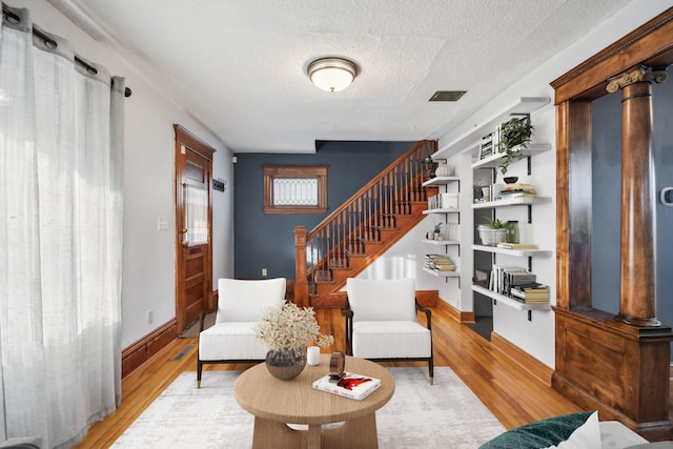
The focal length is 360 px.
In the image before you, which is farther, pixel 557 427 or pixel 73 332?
pixel 73 332

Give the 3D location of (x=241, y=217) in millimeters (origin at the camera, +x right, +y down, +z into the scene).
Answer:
(-1932, -149, 7340)

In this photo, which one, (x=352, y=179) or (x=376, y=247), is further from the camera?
(x=352, y=179)

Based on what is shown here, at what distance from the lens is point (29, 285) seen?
190cm

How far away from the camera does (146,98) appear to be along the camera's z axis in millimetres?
3654

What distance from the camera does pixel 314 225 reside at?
7.31 m

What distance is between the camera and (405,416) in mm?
2566

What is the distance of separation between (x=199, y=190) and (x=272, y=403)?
3.99 meters

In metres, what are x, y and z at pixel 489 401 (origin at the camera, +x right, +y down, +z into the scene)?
(1.18, 1.36, 2.79)

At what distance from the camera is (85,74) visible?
2506mm

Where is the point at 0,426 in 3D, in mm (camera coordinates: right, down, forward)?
(-1687, 1014, 1815)

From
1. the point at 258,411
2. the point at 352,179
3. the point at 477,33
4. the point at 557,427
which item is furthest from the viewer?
the point at 352,179

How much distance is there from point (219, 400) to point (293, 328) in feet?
3.97

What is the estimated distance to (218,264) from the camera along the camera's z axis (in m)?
6.21

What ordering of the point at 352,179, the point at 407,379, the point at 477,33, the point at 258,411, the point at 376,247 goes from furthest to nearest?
the point at 352,179
the point at 376,247
the point at 407,379
the point at 477,33
the point at 258,411

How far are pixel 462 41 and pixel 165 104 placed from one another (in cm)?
317

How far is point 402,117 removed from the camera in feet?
16.3

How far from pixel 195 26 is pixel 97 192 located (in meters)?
1.38

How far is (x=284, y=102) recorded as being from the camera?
4258 millimetres

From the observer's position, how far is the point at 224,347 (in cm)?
310

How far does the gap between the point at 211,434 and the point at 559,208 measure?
309 cm

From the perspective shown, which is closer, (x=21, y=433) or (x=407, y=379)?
(x=21, y=433)

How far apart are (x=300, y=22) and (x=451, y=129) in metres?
3.67
